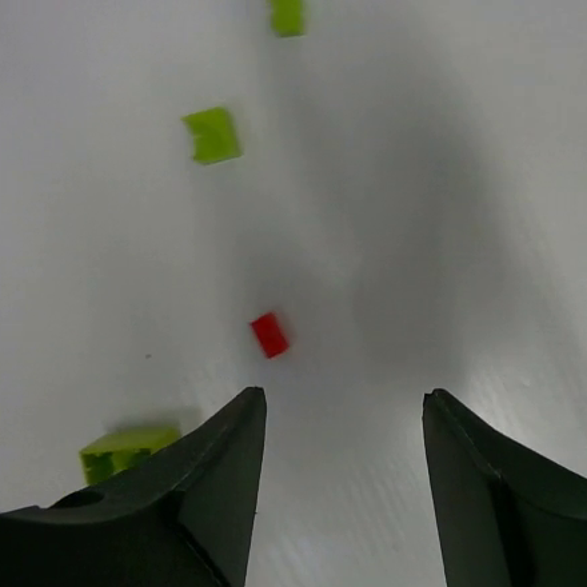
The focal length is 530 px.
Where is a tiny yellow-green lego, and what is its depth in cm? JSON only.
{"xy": [211, 127], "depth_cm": 19.1}
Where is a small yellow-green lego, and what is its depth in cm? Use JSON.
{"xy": [116, 452], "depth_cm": 20.2}
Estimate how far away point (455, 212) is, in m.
0.19
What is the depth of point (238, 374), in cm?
21.2
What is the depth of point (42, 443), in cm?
22.4
